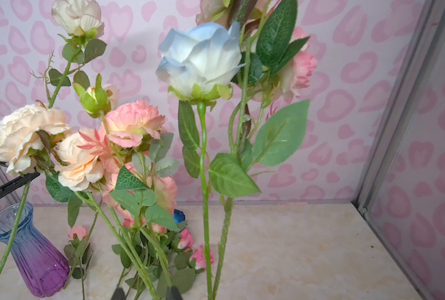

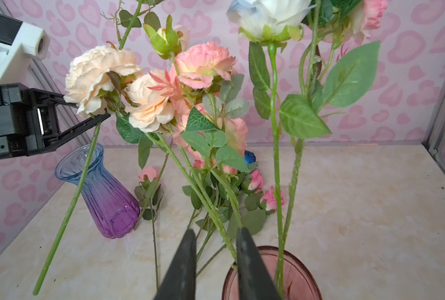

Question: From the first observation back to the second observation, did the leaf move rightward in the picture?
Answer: yes

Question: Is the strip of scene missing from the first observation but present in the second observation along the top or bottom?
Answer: bottom

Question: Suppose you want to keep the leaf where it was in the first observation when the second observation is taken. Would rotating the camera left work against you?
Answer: yes

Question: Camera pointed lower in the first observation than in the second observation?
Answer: no

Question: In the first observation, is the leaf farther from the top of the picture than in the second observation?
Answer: yes

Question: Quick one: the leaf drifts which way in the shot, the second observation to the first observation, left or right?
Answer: left

